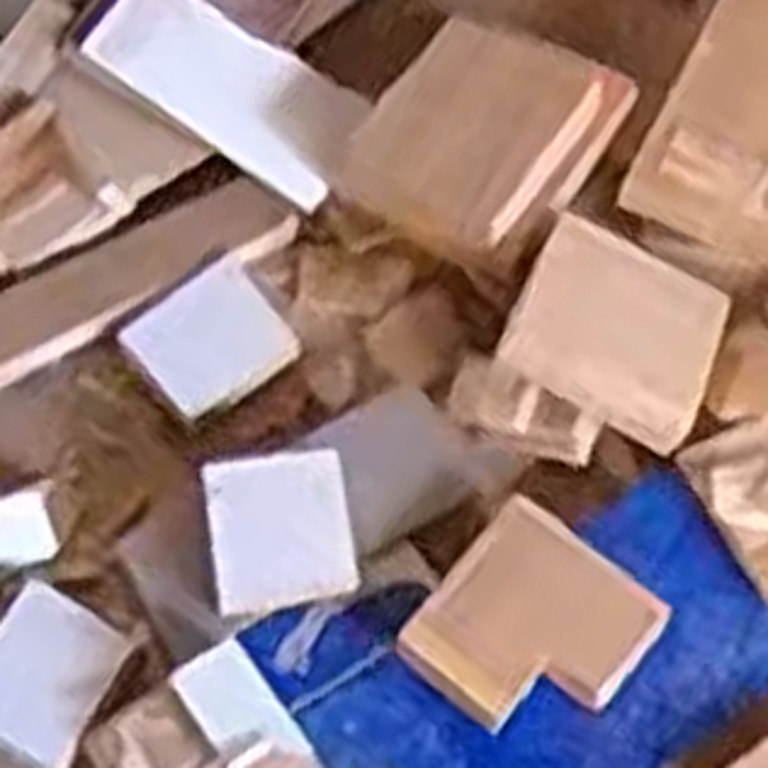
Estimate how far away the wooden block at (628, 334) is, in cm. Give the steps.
Edges: (524, 285), (709, 383)
True size ≈ 7.3 cm
Size in pixels = √((709 - 524)² + (383 - 285)²) = 209 px
Focal length ≈ 1930 px
Distance from the camera = focal length × true size / size in pixels = 1930 × 7.3 / 209 = 67.4 cm
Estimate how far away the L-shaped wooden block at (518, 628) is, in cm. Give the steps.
Edges: (598, 551), (469, 716)
True size ≈ 6.9 cm
Size in pixels = √((598 - 469)² + (716 - 551)²) = 209 px
Distance from the camera = focal length × true size / size in pixels = 1930 × 6.9 / 209 = 63.7 cm
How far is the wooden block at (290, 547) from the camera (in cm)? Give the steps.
Edges: (266, 454), (292, 608)
True size ≈ 5.3 cm
Size in pixels = √((292 - 266)² + (608 - 454)²) = 156 px
Distance from the camera = focal length × true size / size in pixels = 1930 × 5.3 / 156 = 65.6 cm
